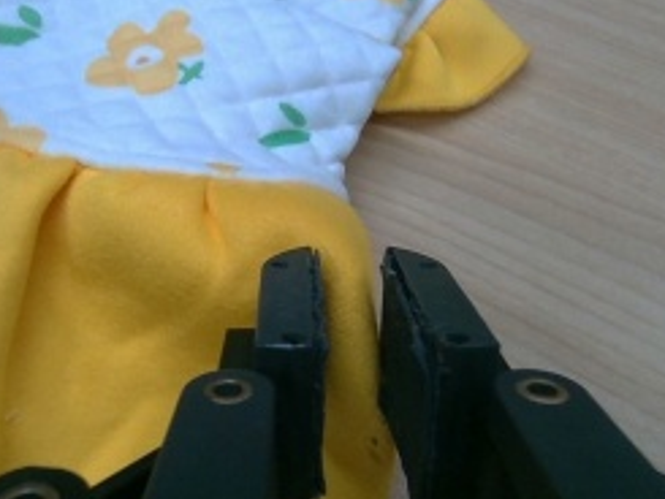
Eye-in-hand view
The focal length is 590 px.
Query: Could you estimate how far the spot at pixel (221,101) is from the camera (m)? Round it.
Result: Approx. 0.13m
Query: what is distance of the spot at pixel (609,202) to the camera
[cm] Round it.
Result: Approx. 16cm
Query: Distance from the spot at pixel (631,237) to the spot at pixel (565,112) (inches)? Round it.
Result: Approx. 2in
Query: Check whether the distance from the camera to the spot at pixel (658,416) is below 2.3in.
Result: Nope
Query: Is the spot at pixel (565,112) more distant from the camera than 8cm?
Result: Yep
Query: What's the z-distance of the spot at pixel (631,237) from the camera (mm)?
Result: Approx. 156mm
